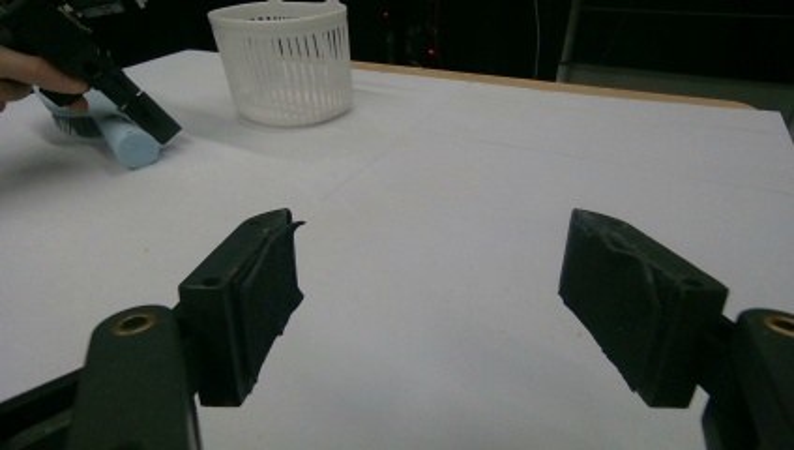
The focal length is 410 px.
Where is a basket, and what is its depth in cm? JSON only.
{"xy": [279, 38], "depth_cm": 32.9}
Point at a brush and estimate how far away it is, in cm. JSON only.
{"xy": [100, 122], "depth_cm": 35.8}
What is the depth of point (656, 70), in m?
1.342
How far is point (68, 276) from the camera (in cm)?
22.6
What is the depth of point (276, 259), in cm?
8.4
